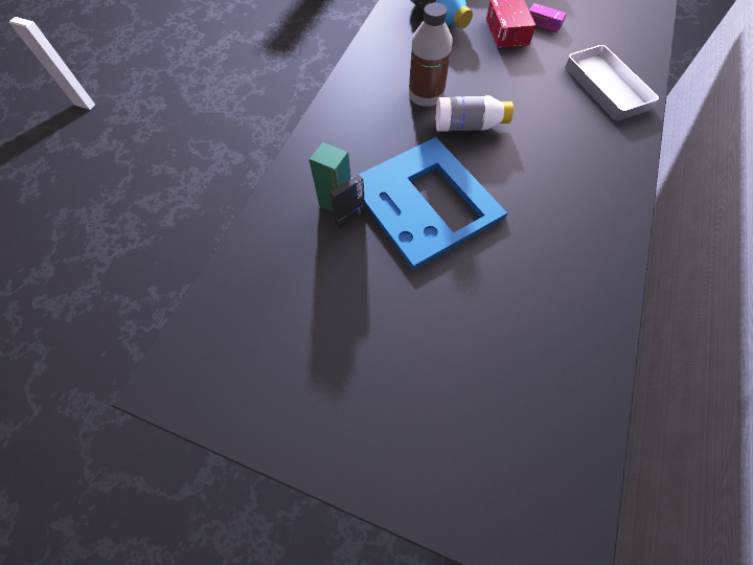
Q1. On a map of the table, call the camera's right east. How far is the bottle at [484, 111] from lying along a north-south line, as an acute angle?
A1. 90 degrees

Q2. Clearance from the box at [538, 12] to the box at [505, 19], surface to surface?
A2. 1.0 centimetres

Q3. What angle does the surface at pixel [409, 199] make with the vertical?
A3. 90 degrees

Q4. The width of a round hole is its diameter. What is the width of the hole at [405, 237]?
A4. 1.9 centimetres

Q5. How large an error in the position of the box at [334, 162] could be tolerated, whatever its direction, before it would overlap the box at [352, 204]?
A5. 0.5 centimetres

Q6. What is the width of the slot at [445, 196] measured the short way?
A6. 5.2 centimetres

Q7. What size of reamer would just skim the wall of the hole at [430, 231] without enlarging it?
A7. 1.9 centimetres

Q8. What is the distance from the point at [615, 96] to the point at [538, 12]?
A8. 21.6 centimetres

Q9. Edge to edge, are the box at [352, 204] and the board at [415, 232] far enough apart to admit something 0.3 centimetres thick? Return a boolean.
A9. True

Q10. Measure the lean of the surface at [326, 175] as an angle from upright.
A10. 0 degrees

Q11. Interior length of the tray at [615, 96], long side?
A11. 13.9 centimetres

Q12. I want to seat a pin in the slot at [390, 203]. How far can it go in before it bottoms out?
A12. 0.5 centimetres

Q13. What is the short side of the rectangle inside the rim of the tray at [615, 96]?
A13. 6.7 centimetres

